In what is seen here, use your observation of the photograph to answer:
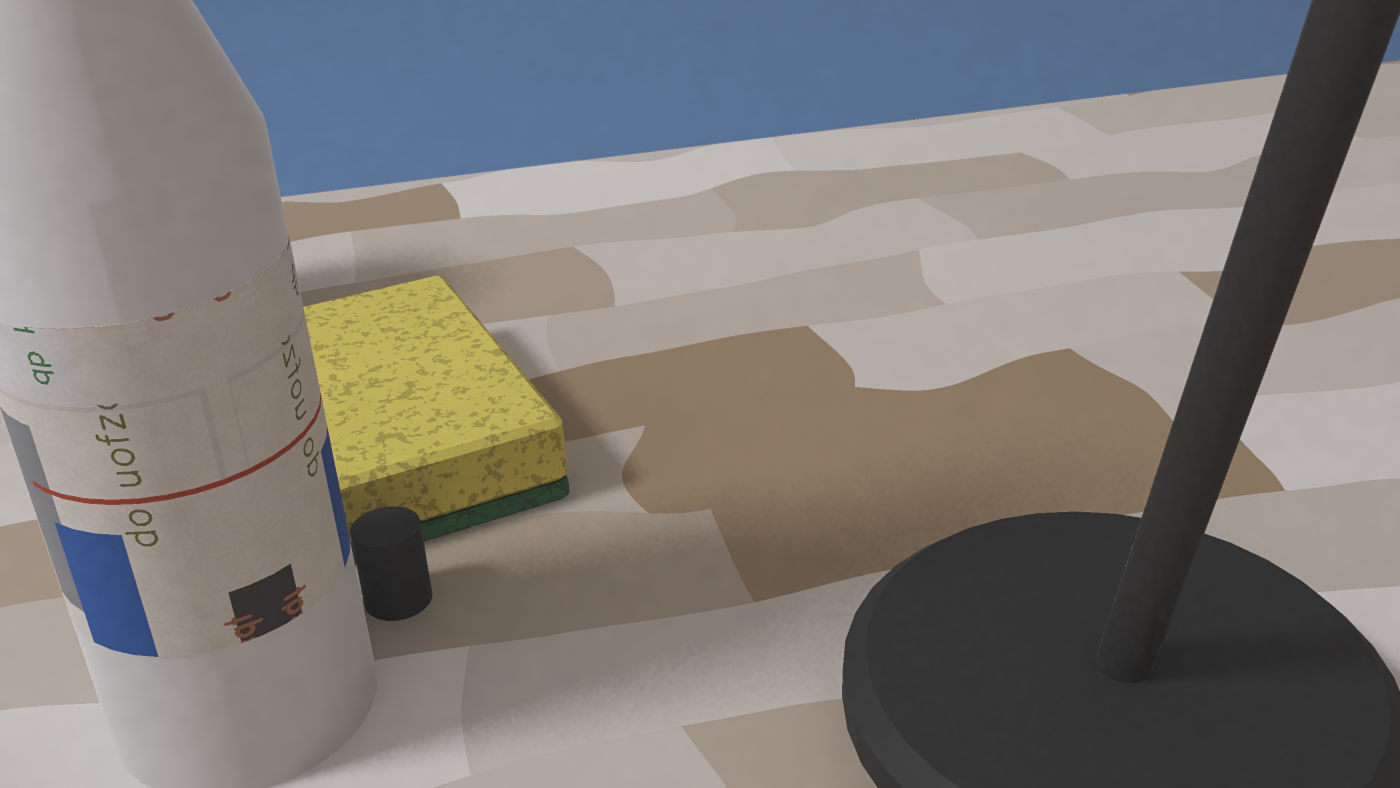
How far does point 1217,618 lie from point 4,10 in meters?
0.270

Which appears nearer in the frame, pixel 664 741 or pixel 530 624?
pixel 664 741

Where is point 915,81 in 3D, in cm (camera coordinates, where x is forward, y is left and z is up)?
(276.3, -42.3, 61.3)

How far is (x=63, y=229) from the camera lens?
0.237m

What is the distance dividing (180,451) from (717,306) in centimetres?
26.0

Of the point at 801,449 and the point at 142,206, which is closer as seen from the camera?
the point at 142,206

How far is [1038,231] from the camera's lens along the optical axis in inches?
21.37

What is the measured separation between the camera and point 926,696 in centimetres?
29.8

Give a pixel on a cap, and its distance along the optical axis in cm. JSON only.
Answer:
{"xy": [391, 563], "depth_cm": 34.5}

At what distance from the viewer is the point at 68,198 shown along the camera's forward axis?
235 millimetres

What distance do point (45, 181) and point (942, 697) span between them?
0.199 meters

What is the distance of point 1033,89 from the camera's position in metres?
2.696

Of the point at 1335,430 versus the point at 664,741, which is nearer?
the point at 664,741

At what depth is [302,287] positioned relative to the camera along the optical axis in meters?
0.524

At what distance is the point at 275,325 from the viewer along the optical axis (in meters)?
0.270

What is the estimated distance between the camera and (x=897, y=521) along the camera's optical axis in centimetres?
38.3

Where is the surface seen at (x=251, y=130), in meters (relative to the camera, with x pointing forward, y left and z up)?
(0.258, 0.082, 0.048)

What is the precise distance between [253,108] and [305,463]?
0.071 meters
